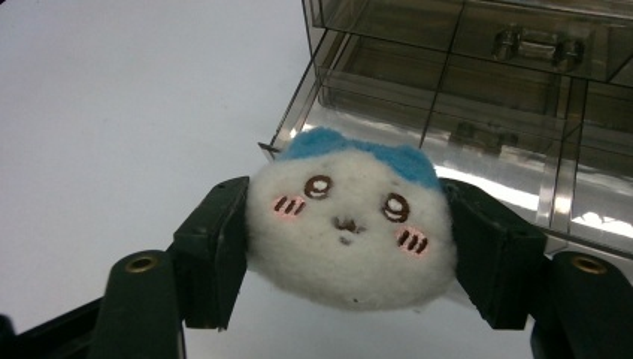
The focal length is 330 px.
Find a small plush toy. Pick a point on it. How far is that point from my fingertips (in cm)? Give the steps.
Where the fingertips would meet: pixel (341, 198), depth ≈ 11.2 cm
Small plush toy: pixel (353, 247), depth ≈ 6.9 cm
Ahead = object depth − fingertip depth = 6.9 − 11.2 = -4.3 cm
Right of the fingertips ≈ -0.1 cm
Down from the fingertips ≈ 0.8 cm
Distance = √(ahead² + right² + down²) = √((-4.3)² + (-0.1)² + 0.8²) = 4.4 cm
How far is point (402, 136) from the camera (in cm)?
23.3
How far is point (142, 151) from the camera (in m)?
0.254
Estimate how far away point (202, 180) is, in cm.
23.5
